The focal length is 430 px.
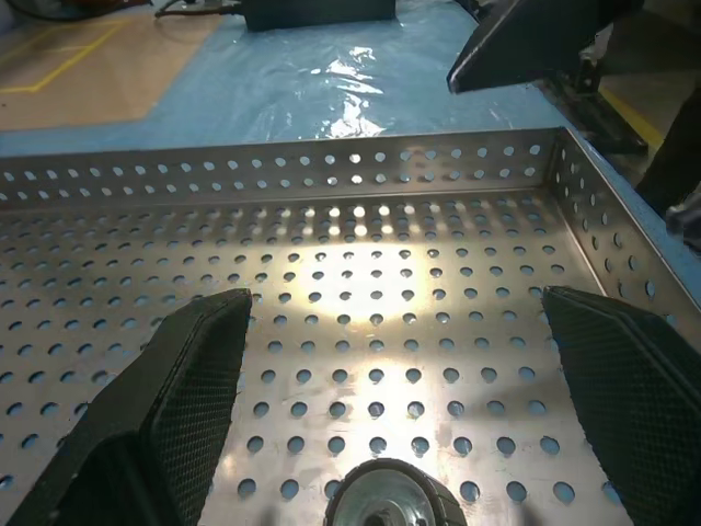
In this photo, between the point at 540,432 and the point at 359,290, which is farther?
the point at 359,290

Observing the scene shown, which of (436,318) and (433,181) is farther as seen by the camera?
(433,181)

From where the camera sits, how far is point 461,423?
6.06 inches

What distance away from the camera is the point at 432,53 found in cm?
43.5

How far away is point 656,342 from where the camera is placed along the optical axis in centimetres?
6.8

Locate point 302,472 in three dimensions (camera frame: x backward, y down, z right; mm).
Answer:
(-147, 72, -16)

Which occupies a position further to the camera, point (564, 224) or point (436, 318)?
point (564, 224)

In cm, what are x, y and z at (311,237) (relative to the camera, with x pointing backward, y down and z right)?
(-24.0, -1.6, -2.2)

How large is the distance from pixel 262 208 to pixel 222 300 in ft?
0.600

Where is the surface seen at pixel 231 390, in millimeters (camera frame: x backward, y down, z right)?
(-88, 26, -24)

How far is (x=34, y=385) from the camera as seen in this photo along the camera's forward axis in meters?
0.182

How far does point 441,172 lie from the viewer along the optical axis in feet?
0.827

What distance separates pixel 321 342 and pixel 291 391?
0.026 m

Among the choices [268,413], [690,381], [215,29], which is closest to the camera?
[690,381]

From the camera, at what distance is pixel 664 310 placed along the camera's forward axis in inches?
6.11

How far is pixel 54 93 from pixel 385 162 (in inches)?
16.61

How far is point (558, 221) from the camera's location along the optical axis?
232 millimetres

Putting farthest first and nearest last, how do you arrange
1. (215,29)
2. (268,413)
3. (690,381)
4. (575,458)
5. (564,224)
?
(215,29)
(564,224)
(268,413)
(575,458)
(690,381)

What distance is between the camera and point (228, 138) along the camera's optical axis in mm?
335

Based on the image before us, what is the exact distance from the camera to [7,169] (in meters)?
0.275

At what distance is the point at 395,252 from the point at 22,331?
0.189m

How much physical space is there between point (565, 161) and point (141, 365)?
237mm

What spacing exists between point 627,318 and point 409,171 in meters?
0.191
